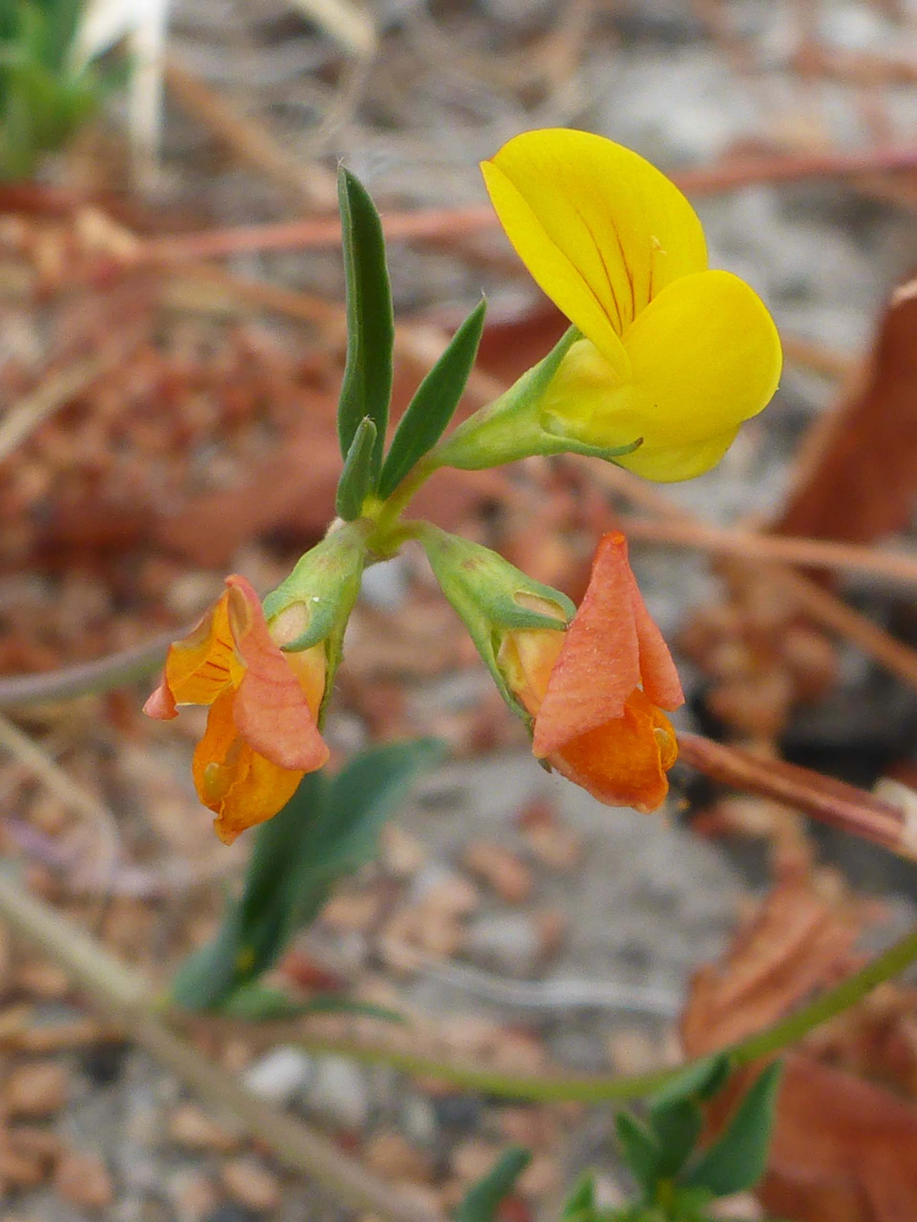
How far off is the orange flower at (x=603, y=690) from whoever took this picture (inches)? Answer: Along the camera's viewing axis, the orange flower at (x=603, y=690) is 2.8 in out.
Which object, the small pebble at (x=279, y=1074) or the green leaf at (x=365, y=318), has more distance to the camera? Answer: Of the small pebble at (x=279, y=1074) and the green leaf at (x=365, y=318), the more remote from the camera is the small pebble.
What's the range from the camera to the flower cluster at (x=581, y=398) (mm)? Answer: From the lens, the flower cluster at (x=581, y=398) is about 79 mm away.
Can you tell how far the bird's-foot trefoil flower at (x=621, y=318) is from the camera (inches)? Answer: The bird's-foot trefoil flower at (x=621, y=318) is at a depth of 3.1 in.
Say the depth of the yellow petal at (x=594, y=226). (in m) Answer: In camera coordinates, the yellow petal at (x=594, y=226) has a depth of 0.077 m.
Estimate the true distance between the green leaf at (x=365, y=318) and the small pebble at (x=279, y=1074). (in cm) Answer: The straight-line distance between the green leaf at (x=365, y=318) and the small pebble at (x=279, y=1074) is 5.8 cm.
